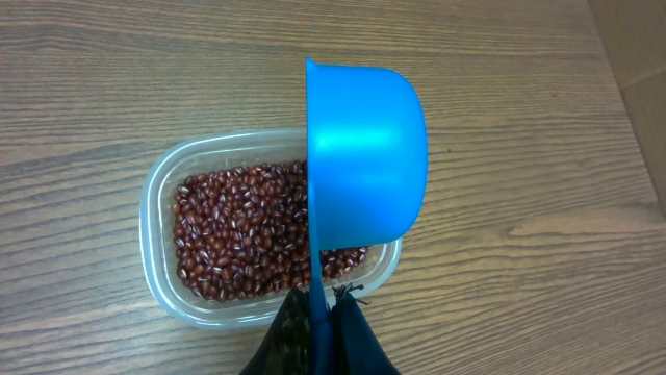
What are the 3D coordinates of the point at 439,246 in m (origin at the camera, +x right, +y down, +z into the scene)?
(0.105, 0.058, 0.324)

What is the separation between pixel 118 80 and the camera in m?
0.269

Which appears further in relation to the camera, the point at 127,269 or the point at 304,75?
the point at 304,75

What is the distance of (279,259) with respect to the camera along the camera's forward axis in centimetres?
22.3

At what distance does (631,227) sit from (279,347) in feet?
1.692

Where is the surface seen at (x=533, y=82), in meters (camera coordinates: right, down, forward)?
(0.253, -0.128, 0.417)

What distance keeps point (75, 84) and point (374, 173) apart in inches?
10.66

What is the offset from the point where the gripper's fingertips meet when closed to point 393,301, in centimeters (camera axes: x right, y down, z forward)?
(5.7, 6.8, 20.4)

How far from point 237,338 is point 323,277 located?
0.280 feet

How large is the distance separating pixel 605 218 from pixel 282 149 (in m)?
0.403

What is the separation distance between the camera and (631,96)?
45.7 cm

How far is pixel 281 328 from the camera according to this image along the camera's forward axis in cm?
6.9

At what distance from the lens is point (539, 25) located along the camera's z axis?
0.448 m

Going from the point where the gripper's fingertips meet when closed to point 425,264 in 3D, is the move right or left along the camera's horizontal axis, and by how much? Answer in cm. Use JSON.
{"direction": "right", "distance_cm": 8.9}

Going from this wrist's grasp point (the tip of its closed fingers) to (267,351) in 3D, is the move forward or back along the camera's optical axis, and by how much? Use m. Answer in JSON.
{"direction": "back", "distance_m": 0.034}

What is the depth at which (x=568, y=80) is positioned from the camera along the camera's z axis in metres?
0.440

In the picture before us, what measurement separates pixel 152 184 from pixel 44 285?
11.9 cm

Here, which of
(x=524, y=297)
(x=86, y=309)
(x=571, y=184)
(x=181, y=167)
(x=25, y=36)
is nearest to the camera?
(x=181, y=167)

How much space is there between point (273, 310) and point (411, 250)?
0.524 ft

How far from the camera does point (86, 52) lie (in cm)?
26.7

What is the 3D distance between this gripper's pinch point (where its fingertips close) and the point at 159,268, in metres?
0.131

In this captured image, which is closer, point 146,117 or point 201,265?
point 201,265

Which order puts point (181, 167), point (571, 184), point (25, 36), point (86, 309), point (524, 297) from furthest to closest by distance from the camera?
point (571, 184) > point (524, 297) > point (25, 36) > point (86, 309) > point (181, 167)

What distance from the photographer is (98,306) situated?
0.232 meters

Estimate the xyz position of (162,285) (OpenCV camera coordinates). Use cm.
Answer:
(-9.1, 5.5, 18.3)

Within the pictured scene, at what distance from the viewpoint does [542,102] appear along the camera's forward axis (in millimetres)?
415

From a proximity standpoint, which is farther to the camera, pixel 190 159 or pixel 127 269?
pixel 127 269
